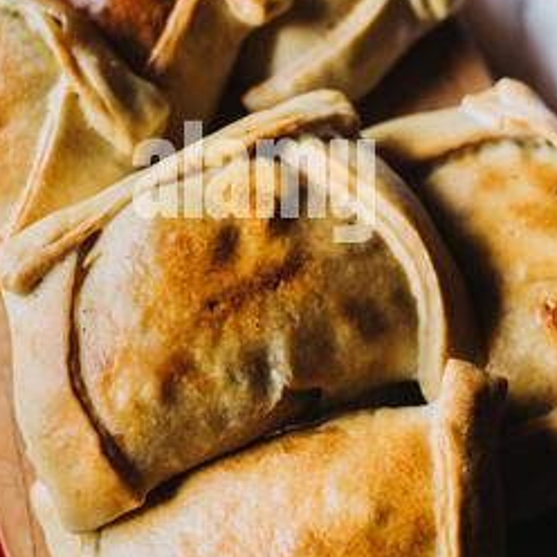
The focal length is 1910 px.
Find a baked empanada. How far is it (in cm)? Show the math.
Location: (218, 304)
Edge pixels: (16, 407), (421, 209)
Apparent span = sqrt((421 - 16)^2 + (407 - 209)^2) = 451 px
Real span: about 13.8 cm
Depth = focal length * real span / apparent span = 1910 * 13.8 / 451 = 58.4 cm
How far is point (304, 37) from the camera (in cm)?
69.7
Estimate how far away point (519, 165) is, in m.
0.64
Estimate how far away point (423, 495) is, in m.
0.56
